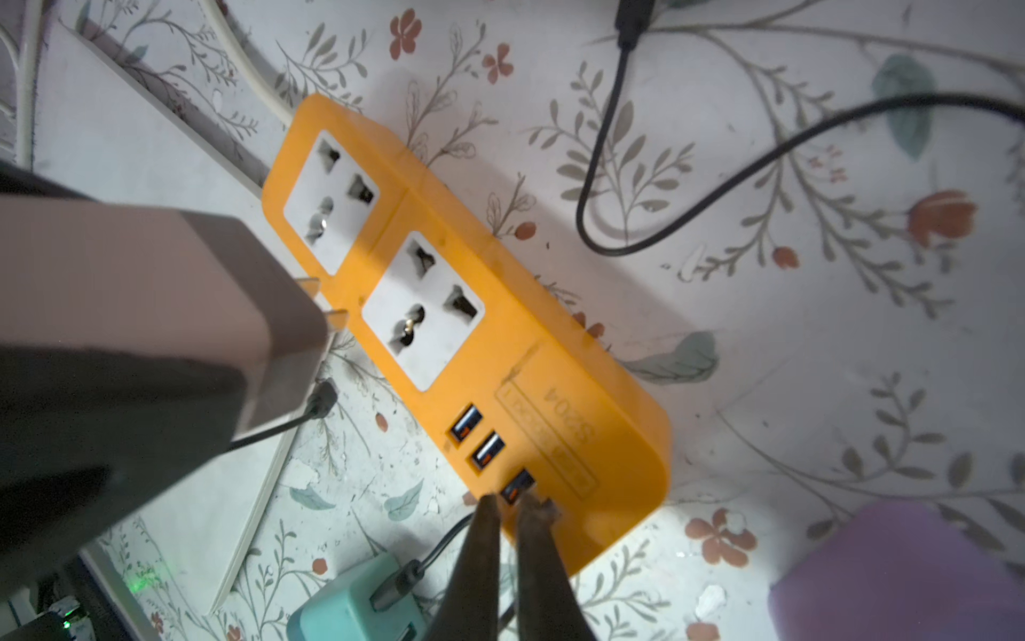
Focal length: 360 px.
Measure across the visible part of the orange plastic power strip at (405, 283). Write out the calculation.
Actual size: about 15.5 cm
Edge pixels: (280, 152), (635, 524)
Size in pixels = sqrt((635 - 280)^2 + (524 - 152)^2) = 514 px
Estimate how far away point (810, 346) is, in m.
0.095
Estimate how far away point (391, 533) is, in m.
0.158
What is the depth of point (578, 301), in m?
0.120
